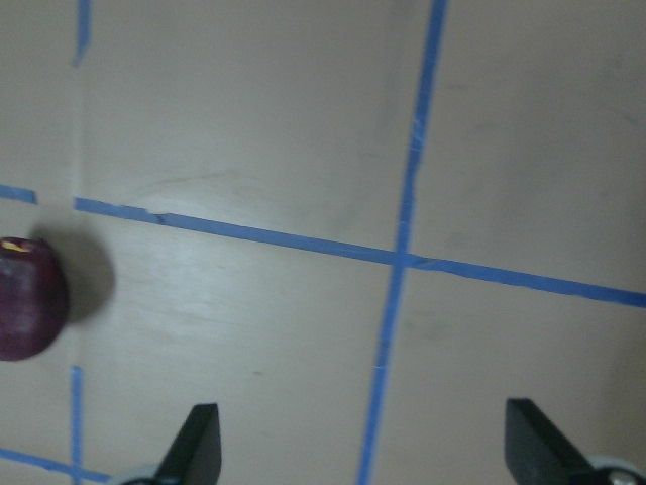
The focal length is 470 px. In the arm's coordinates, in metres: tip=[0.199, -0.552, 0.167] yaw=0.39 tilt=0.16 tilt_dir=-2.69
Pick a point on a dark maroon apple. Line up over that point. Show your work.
Dark maroon apple: pixel (34, 297)
Spot straight below the gripper: (381, 293)
Gap right in the image ≈ -0.255 m
Gap up in the image ≈ -0.001 m
Image right, in the arm's axes = (cos(yaw), sin(yaw)) = (cos(0.39), sin(0.39)) = (0.925, 0.380)
Image up, in the arm's axes = (-sin(yaw), cos(yaw)) = (-0.380, 0.925)
Move = gap right × image right + gap up × image up = -0.255 × (0.925, 0.380) + (-0.001) × (-0.380, 0.925) = (-0.235, -0.098) m
Target = tip + move = (0.199, -0.552) + (-0.235, -0.098) = (-0.036, -0.650) m
Length of the move = √((-0.235)² + (-0.098)²) = 0.255 m
Lined up before the move (within 0.02 m)? 0.255 ≥ 0.02, so no
